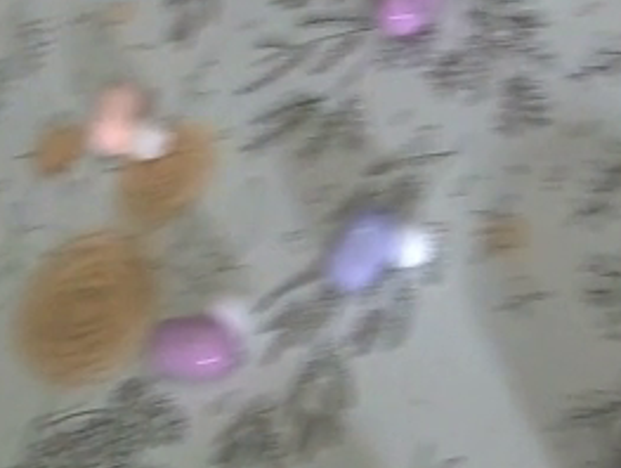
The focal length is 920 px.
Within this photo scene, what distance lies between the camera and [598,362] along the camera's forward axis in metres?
0.201

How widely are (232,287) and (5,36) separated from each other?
130mm

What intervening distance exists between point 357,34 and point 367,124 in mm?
31

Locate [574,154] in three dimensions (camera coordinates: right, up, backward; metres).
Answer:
(0.066, 0.020, -0.223)

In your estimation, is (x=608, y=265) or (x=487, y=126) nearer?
(x=608, y=265)

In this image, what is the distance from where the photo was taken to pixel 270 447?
21.9cm

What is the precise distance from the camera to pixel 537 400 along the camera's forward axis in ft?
0.665

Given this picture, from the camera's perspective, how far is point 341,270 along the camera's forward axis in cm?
21.9

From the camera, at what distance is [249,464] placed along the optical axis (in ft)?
0.718

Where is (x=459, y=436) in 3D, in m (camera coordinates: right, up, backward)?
(0.033, -0.044, -0.205)

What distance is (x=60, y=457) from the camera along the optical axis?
236 mm

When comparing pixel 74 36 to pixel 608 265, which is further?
pixel 74 36

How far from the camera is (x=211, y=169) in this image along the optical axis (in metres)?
0.257

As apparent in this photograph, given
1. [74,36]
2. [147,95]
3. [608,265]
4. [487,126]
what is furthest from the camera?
[74,36]

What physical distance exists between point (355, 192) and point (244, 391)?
0.057 metres

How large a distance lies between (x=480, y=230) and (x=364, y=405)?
0.050m

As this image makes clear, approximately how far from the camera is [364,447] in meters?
0.212

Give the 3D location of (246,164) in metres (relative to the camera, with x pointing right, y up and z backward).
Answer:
(-0.017, 0.019, -0.253)

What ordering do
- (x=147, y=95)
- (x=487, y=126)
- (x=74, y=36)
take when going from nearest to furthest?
(x=487, y=126) < (x=147, y=95) < (x=74, y=36)

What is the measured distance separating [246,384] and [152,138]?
0.246ft

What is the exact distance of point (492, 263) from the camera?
0.219 metres
